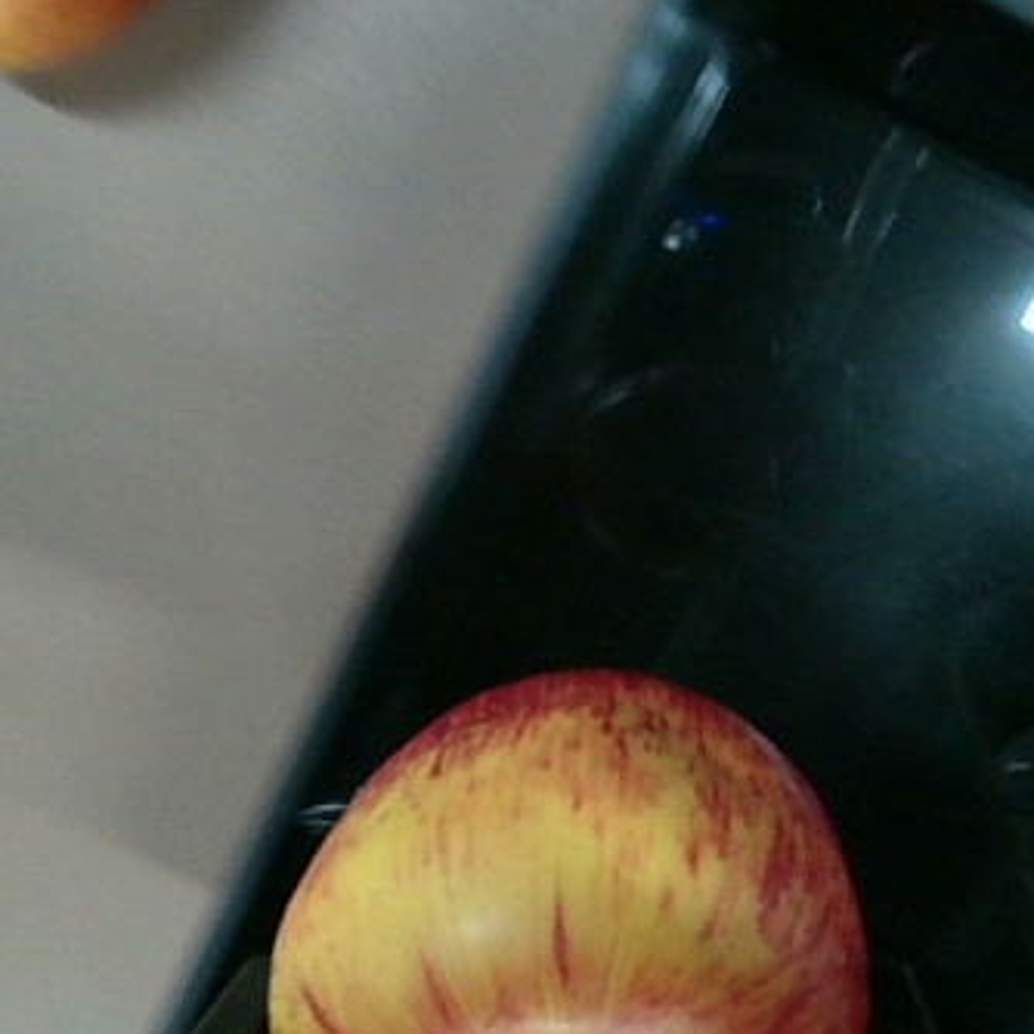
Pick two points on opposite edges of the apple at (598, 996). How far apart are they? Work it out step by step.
Real size ≈ 6.5 cm
Opposite edges: (270, 996), (868, 996)
Size in the image = 868 - 270 = 598 px
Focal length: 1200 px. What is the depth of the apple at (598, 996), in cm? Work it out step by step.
Distance from the camera = focal length × real size / size in the image = 1200 × 6.5 / 598 = 13.0 cm
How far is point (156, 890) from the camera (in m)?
0.323
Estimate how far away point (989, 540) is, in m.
0.278
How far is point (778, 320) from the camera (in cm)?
26.5
